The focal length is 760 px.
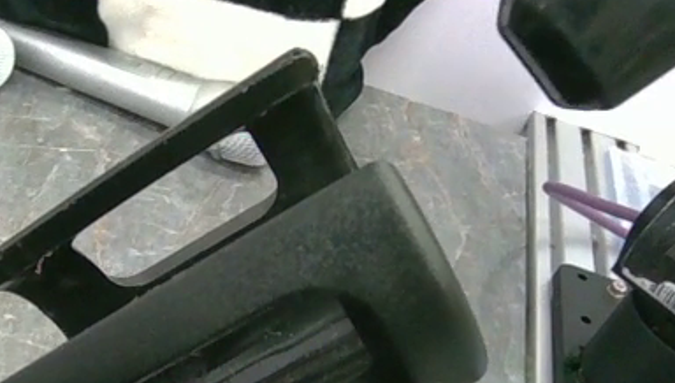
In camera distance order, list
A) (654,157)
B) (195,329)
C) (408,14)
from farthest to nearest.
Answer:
(654,157)
(408,14)
(195,329)

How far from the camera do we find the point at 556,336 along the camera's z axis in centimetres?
44.4

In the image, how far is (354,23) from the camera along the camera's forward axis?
1.603 feet

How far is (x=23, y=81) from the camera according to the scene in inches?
19.74

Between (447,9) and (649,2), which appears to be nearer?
(649,2)

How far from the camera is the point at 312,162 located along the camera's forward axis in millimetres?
87

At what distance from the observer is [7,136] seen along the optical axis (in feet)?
1.481

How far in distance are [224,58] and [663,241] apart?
0.878ft

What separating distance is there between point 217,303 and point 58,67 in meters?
0.469

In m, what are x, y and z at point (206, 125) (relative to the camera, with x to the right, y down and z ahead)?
(-0.014, -0.007, 0.079)

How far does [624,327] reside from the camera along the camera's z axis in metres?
0.387

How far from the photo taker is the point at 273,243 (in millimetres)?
70

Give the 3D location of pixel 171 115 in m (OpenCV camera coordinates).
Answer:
(-0.107, -0.049, 0.485)

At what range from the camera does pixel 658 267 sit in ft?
1.131

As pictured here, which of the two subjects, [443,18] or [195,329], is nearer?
[195,329]

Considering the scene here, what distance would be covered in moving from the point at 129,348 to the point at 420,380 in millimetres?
29

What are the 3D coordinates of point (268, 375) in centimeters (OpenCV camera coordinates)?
(-0.7, 1.8, 7.4)

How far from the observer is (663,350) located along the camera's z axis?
369 mm

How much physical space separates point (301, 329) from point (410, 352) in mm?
11

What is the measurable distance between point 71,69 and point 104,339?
460 millimetres

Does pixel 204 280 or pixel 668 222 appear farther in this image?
pixel 668 222

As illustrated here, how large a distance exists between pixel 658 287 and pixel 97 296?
0.304m

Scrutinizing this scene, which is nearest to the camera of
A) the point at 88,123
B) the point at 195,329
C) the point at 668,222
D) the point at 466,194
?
the point at 195,329
